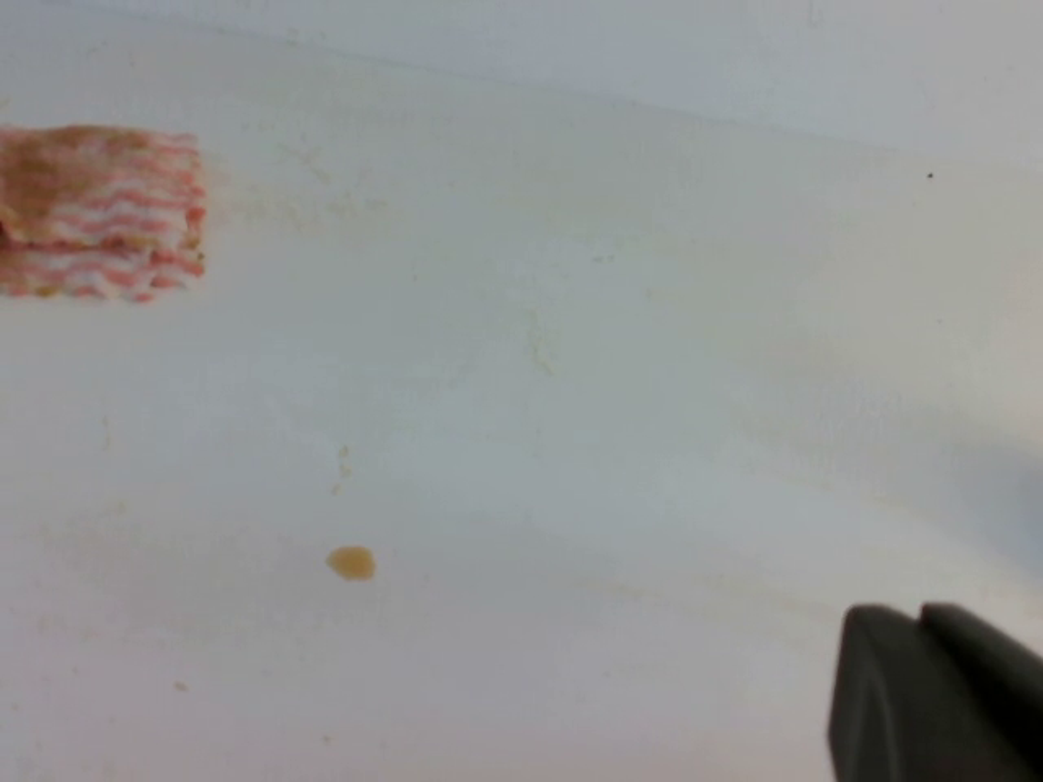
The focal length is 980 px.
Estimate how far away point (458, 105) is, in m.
0.530
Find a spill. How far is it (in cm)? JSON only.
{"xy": [352, 562], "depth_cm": 29.9}
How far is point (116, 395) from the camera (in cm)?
33.5
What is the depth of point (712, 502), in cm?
34.1
